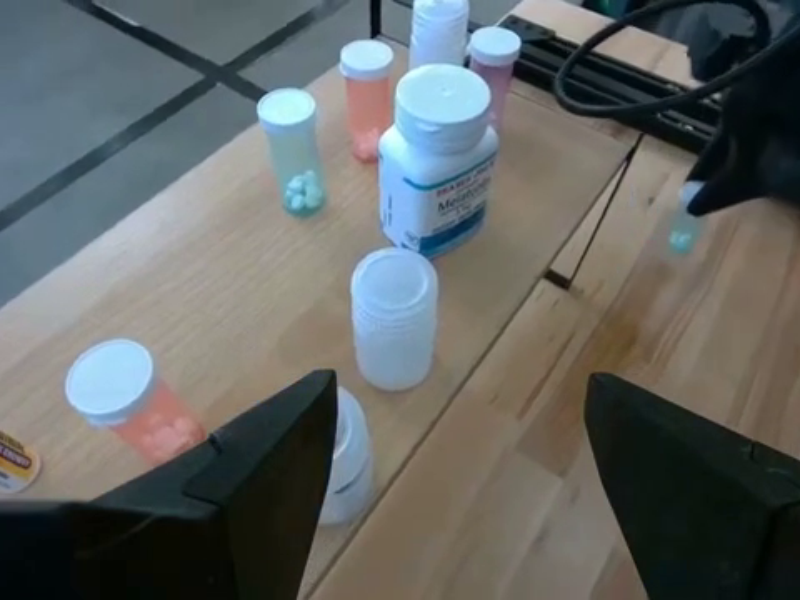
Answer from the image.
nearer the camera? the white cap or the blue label The white cap.
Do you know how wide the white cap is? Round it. 0.03 m.
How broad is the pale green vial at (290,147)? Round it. 0.02 m.
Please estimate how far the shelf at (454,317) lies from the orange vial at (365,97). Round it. 0.12 m.
